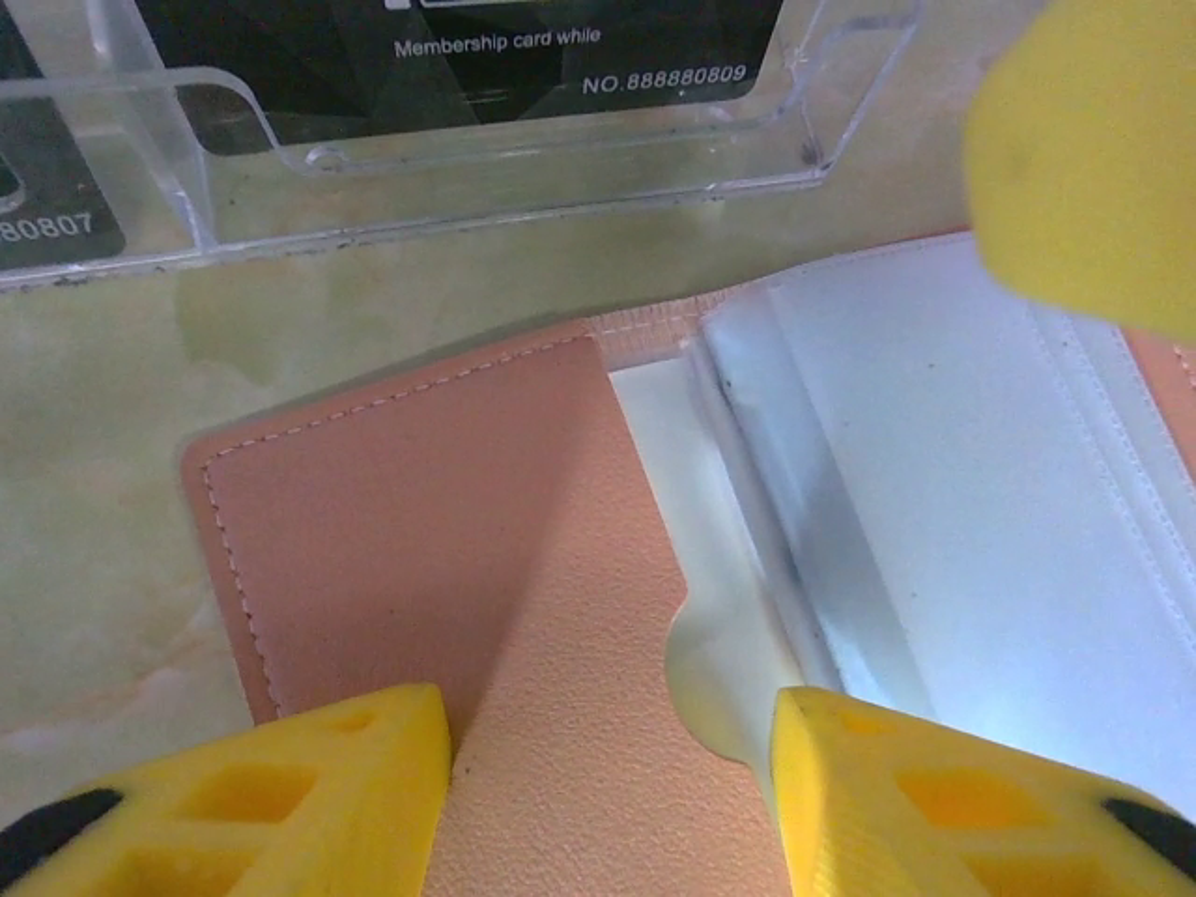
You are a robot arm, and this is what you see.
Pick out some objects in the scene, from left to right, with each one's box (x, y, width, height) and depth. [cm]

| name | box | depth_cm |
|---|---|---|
| clear plastic card box | [0, 0, 921, 288] | 10.6 |
| pink leather card holder | [183, 323, 606, 574] | 10.2 |

